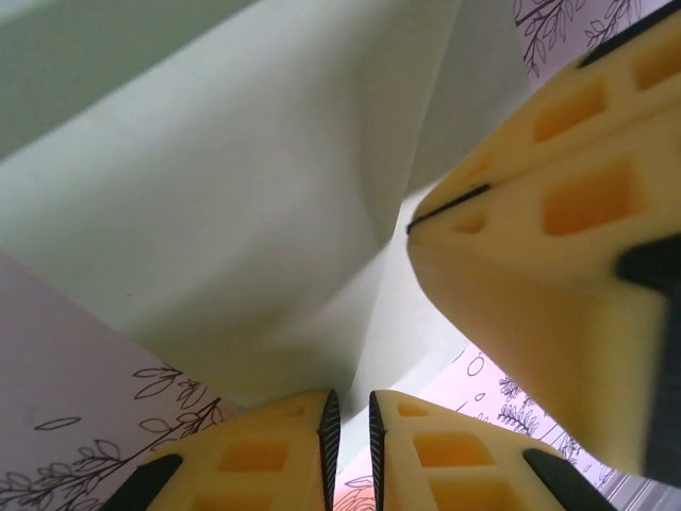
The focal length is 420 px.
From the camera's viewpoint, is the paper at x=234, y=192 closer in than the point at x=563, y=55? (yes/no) Yes
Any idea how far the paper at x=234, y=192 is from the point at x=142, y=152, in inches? 0.6in
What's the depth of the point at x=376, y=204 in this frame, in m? 0.086m
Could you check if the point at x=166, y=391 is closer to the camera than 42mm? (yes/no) No
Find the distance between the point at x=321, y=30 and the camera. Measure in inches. 2.8in
